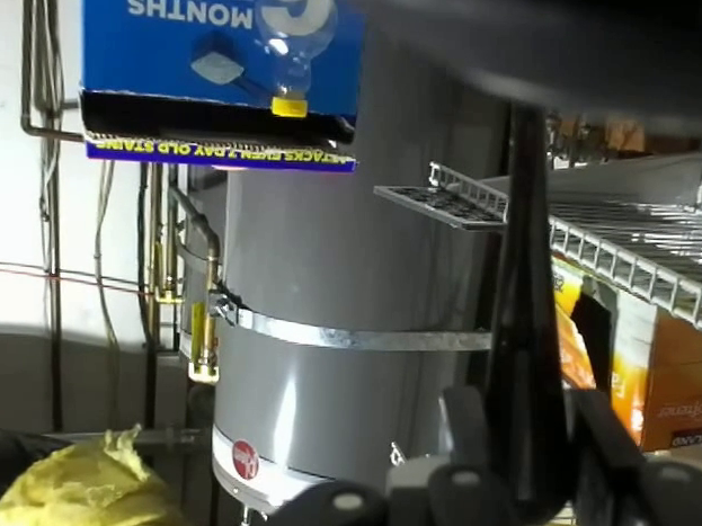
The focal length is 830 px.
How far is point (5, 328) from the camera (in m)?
2.425
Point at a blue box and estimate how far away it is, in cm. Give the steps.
Position in the image: (221, 26)
Endpoints: (84, 39), (361, 49)
Span in the image = sqrt((361 - 84)**2 + (49 - 39)**2) = 277 px
Real span ~ 28.6 cm
Depth = focal length * real span / span in the image = 830 * 28.6 / 277 = 85.7 cm
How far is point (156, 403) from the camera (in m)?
2.571
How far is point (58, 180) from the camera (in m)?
2.332
